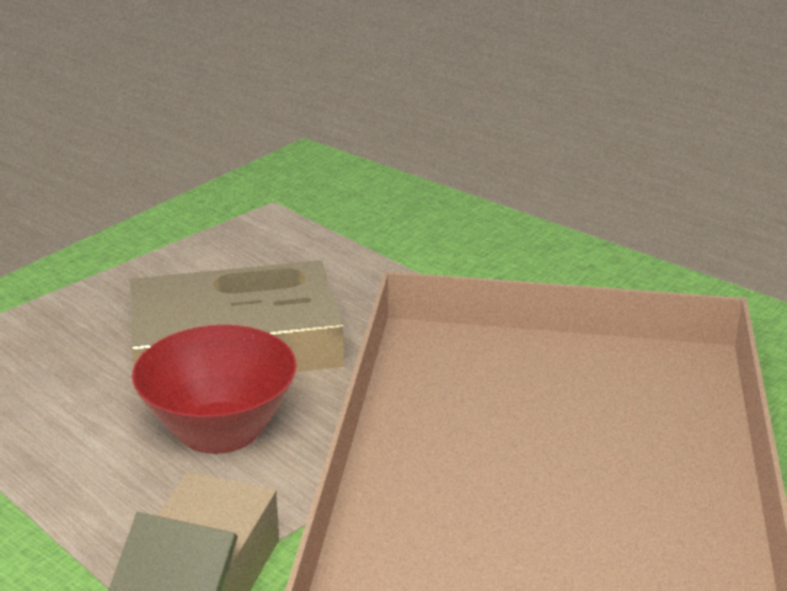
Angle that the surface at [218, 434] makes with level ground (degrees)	62°
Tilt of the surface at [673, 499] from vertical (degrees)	90°
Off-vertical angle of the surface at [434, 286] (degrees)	0°
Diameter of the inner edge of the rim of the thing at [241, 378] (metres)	0.114 meters
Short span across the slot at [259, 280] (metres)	0.034 meters
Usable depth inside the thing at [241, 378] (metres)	0.051 meters
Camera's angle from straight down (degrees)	59°
